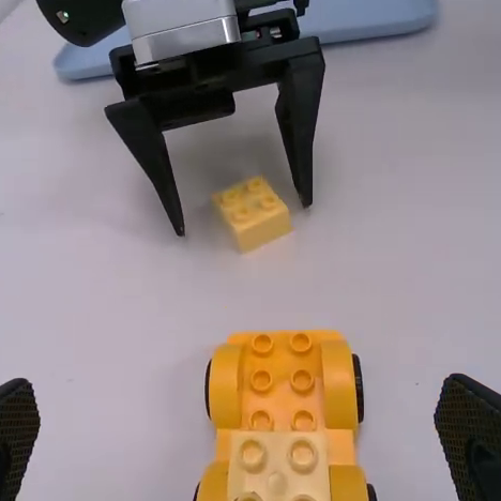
> Side of the pale yellow block at (276, 466) with respect to the end effector: left or right?
right
> How far ahead of your fingertips is the pale yellow block at (276, 466), counting only the way the gripper faces?
0.7in
